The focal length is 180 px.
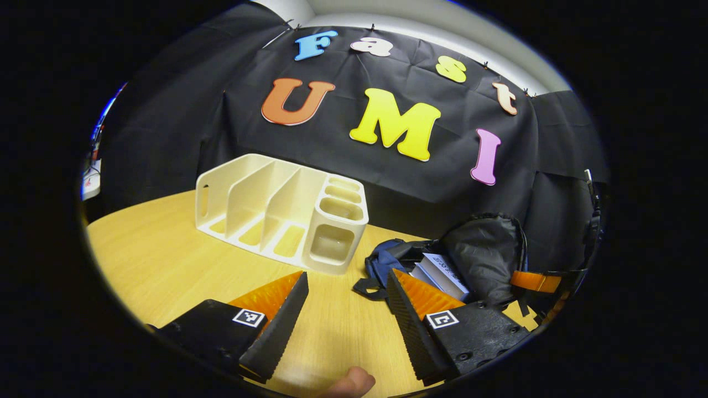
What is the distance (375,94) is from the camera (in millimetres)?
616

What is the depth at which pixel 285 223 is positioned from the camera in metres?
0.459

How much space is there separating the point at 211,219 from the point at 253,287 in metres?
0.216

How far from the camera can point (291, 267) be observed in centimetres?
29.7

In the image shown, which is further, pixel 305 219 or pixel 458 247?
pixel 305 219

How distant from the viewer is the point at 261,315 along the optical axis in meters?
0.061

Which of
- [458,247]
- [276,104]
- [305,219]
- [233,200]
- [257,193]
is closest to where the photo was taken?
[233,200]

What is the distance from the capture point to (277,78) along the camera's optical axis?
56.1 centimetres

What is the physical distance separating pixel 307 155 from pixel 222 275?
571mm

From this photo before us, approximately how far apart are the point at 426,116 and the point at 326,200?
2.089 ft

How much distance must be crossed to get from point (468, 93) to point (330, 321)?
1.101 metres

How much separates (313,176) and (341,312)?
37.1 centimetres

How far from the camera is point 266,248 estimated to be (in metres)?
0.323

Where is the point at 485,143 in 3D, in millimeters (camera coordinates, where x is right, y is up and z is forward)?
(603, 297, 587)

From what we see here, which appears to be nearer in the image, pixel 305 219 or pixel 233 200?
pixel 233 200

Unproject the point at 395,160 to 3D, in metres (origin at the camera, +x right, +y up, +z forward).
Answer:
(0.174, 0.189, 0.679)

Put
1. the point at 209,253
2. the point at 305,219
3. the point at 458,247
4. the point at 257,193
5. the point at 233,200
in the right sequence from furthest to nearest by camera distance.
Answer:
the point at 305,219
the point at 257,193
the point at 458,247
the point at 233,200
the point at 209,253

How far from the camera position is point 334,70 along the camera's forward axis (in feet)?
1.901

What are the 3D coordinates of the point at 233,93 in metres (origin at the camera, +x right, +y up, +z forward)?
(-0.570, 0.589, 0.527)

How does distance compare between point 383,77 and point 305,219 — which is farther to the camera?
point 383,77

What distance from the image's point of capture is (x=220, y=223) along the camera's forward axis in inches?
12.62

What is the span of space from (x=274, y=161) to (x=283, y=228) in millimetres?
207

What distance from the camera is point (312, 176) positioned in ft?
1.501
